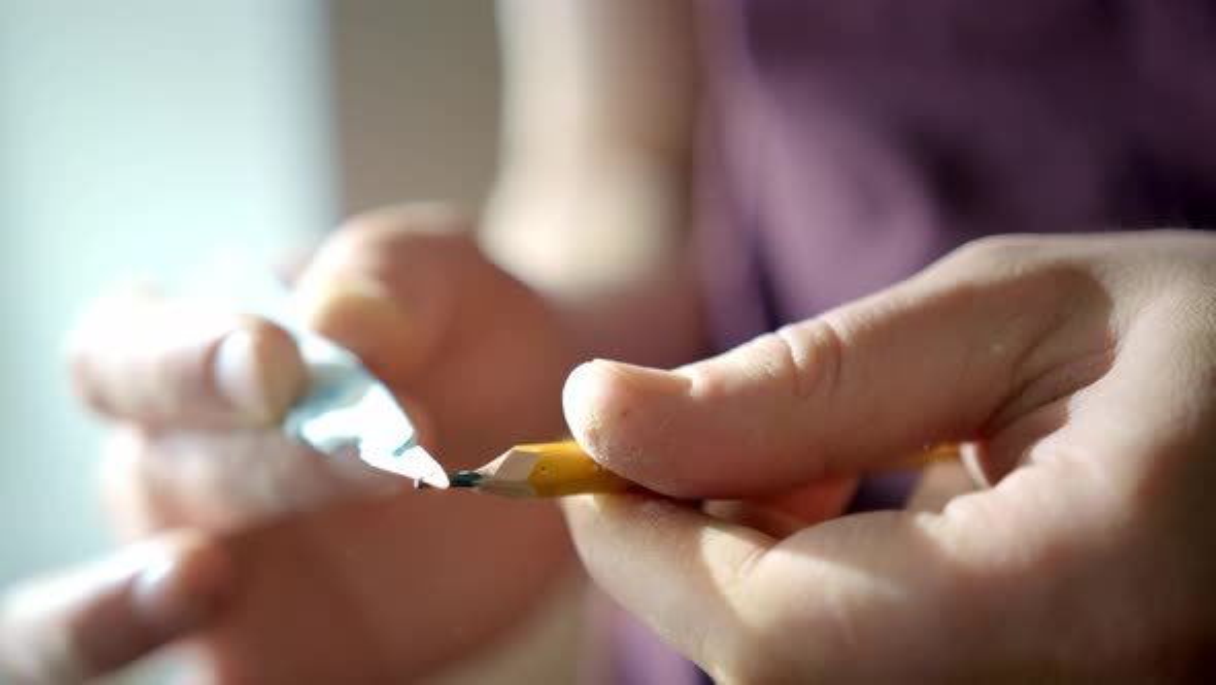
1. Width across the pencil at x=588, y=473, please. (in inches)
Something like 0.3in.
